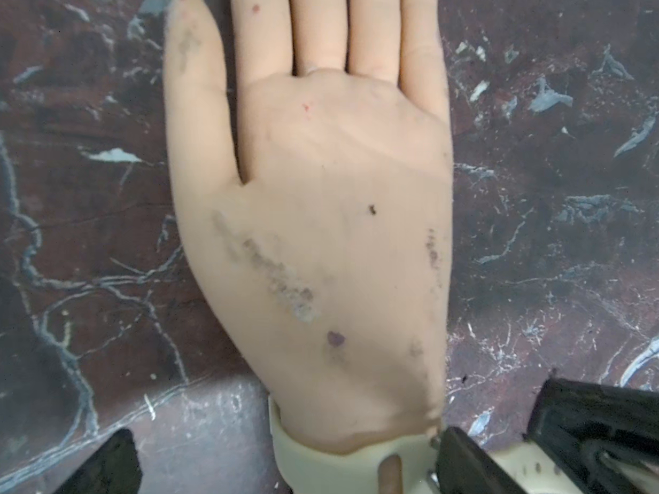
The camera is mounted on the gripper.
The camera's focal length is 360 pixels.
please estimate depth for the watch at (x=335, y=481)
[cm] 10.0 cm.
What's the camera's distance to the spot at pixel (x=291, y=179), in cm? 9.4 cm.
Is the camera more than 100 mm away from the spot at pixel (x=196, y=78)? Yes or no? No.
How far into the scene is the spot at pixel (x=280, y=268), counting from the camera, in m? 0.087 m.
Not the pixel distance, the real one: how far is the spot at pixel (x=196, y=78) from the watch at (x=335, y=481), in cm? 10.5 cm.
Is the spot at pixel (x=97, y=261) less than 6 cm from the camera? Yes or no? No.
